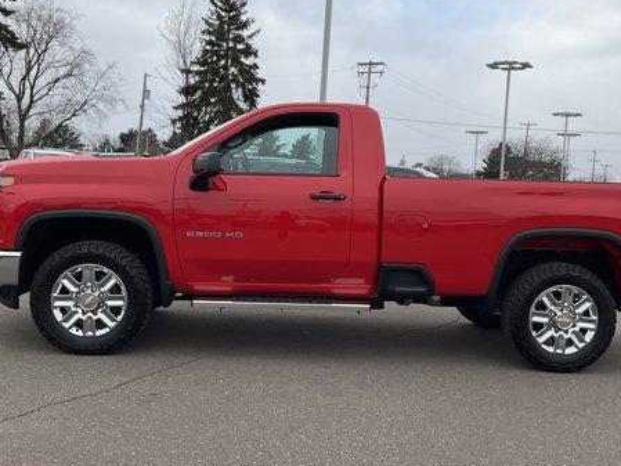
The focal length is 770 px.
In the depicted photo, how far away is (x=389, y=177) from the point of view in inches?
235

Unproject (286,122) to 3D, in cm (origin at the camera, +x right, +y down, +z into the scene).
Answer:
(-19, -88, 612)

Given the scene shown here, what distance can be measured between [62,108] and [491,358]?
53.6 metres

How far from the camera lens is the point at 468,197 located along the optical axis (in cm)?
586

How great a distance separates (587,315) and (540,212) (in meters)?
0.89

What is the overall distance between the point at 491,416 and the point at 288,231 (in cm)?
204

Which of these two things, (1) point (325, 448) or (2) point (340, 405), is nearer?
(1) point (325, 448)

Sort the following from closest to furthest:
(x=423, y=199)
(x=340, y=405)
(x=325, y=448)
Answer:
(x=325, y=448), (x=340, y=405), (x=423, y=199)

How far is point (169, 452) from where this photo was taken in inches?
158

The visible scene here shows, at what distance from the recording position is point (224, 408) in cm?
479

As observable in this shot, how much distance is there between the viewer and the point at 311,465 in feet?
12.8

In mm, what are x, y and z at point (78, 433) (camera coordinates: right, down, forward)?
(-1268, 1095, 4269)

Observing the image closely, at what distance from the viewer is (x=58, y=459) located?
12.8ft

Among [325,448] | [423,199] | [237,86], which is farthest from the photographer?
[237,86]

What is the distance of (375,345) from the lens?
6.84 meters

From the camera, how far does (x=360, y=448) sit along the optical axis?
164 inches

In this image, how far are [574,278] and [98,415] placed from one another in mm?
3609

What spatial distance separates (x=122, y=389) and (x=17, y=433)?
97 centimetres

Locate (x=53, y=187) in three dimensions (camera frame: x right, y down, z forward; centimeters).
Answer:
(-195, -35, 593)

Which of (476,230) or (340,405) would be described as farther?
(476,230)

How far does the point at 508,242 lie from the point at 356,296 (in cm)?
124

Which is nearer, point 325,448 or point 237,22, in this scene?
point 325,448

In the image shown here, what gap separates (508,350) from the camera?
6821mm
